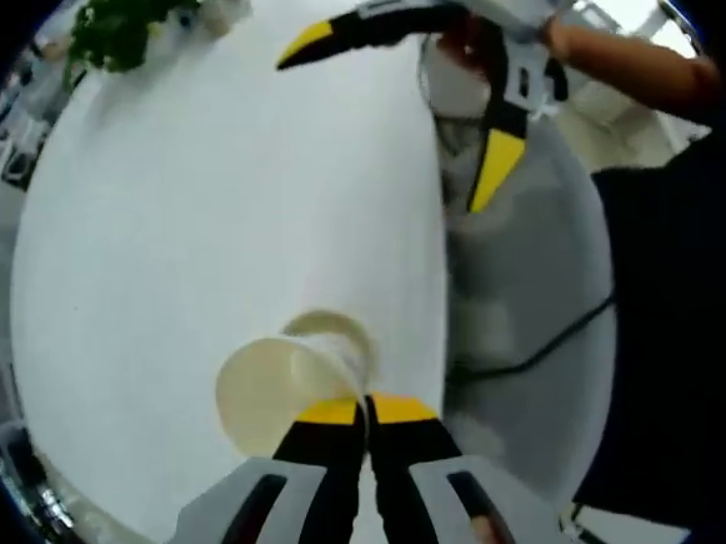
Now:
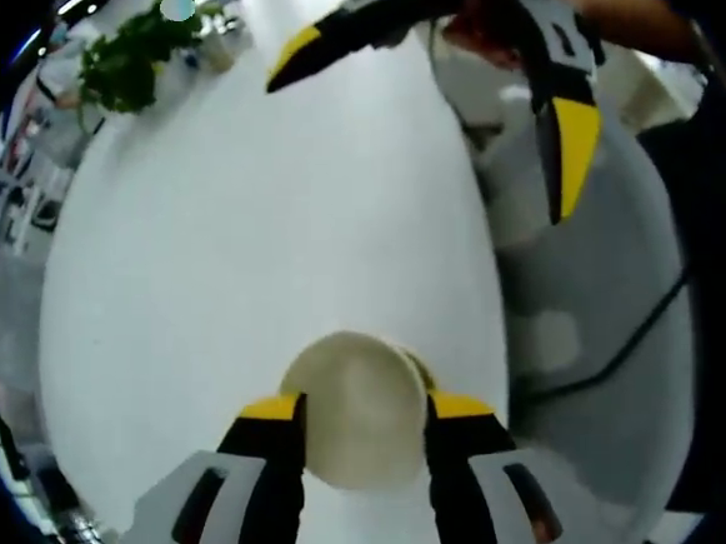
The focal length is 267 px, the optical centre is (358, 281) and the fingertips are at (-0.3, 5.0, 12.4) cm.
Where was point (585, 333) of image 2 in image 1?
[515, 328]
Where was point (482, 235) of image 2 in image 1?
[438, 234]
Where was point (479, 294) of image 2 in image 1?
[428, 287]
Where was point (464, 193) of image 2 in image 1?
[427, 194]
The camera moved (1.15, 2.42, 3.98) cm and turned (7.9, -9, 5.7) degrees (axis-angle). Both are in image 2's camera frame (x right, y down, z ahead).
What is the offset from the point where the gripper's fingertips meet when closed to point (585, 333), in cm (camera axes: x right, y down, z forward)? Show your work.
Same point in image 1: (515, 328)
Lens distortion: too large to triangulate
Depth ≈ 16.8 cm
Right of the camera ≈ 20.0 cm
Down from the camera ≈ 4.5 cm
From the fingertips = (right, down, depth) − fingertips = (20.0, 4.5, 16.8) − (-0.3, 5.0, 12.4) = (20.3, -0.5, 4.4) cm
Would the fingertips close on that exact spot? no
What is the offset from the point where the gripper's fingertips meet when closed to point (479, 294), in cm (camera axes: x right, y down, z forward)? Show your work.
Same point in image 1: (428, 287)
Lens distortion: small
Without the rotation = (428, 287) rotated by (-7.9, 9, -5.7) degrees = (478, 316)
Disparity in y = 316 − 294 = 22 px
Pixels from centre = 316 − 281 = 35 px
Depth = (focal length × move down − pixels from centre × move ahead) ÷ disparity = (267 × 2.42 − 35 × 3.98) ÷ 22 = (646.14 − 139.3) ÷ 22 = 506.84 ÷ 22 = 23.0 cm
Right of the camera ≈ 11.2 cm
Down from the camera ≈ 1.2 cm
From the fingertips = (right, down, depth) − fingertips = (11.2, 1.2, 23.0) − (-0.3, 5.0, 12.4) = (11.5, -3.8, 10.6) cm
Would the fingertips close on that exact spot? no
